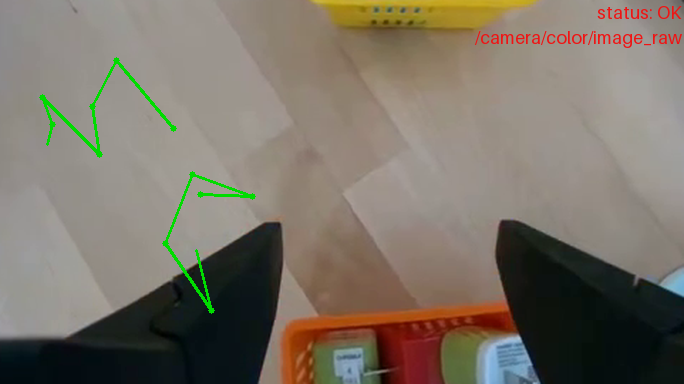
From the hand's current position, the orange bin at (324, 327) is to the left.
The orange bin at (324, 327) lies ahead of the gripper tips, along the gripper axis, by 2.5 in.
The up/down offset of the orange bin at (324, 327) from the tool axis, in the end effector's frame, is 3.1 in down.
